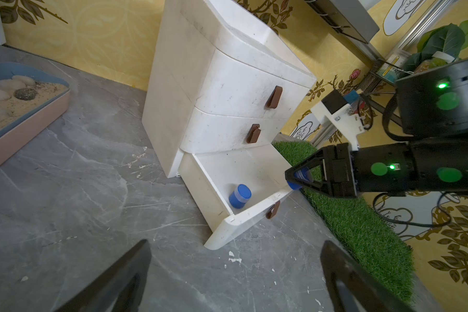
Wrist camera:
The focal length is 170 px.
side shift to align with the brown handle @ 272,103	right: 7 centimeters
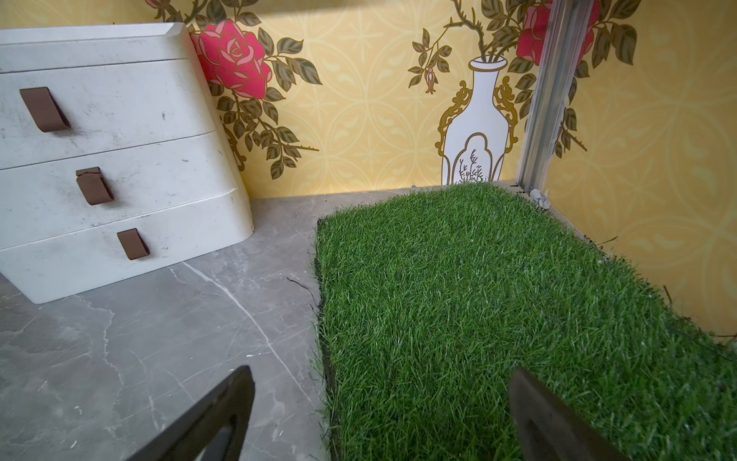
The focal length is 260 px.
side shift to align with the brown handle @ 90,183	left: 33 centimeters
